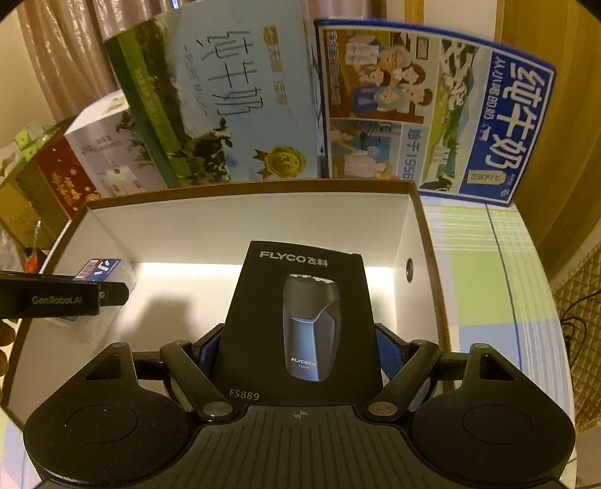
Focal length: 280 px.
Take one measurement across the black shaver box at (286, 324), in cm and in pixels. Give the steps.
Actual size ≈ 6.8 cm
Edges: (224, 325), (373, 323)
Apparent size = √((373 - 224)² + (325 - 323)²) = 149 px
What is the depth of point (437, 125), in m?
0.27
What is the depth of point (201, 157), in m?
0.30
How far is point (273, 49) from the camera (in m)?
0.20
